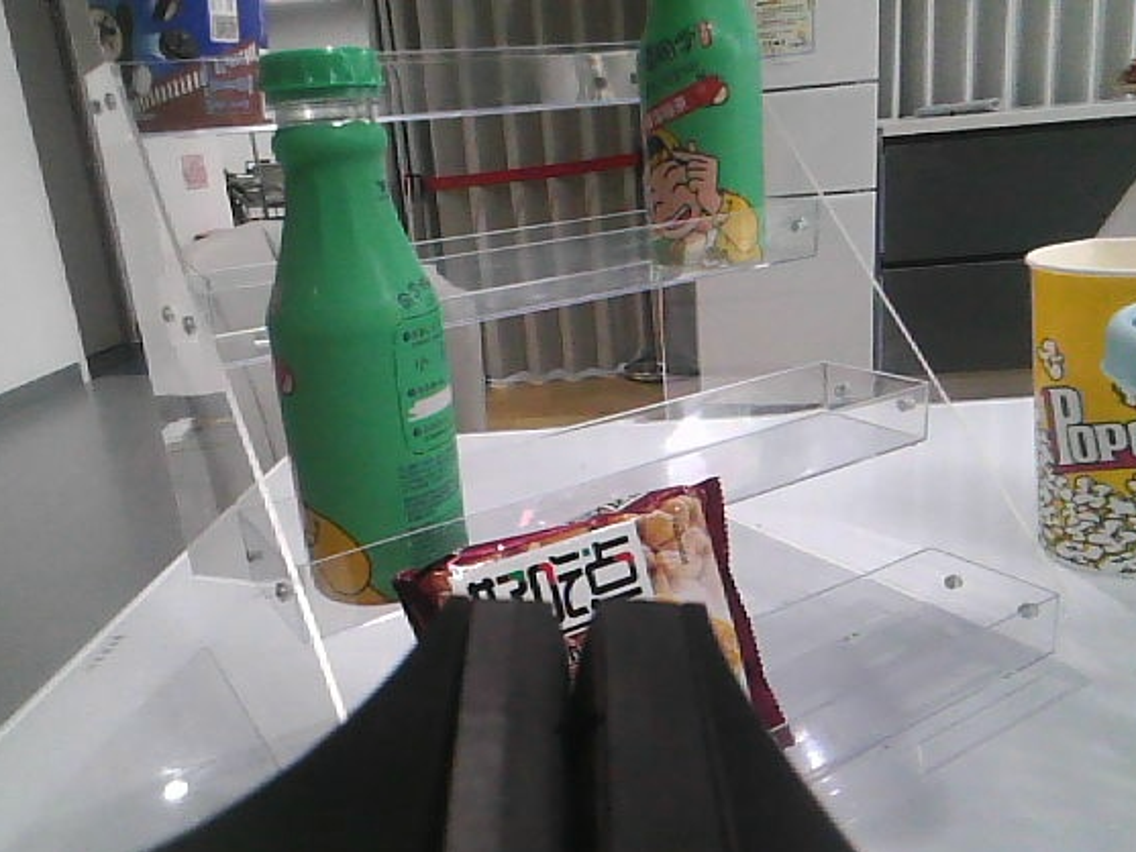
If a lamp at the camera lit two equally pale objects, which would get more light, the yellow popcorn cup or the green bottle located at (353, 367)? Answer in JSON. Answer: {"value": "the green bottle"}
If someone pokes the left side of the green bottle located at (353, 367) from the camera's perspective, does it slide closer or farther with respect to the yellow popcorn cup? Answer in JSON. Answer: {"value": "closer"}
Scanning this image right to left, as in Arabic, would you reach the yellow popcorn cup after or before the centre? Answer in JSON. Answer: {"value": "before"}
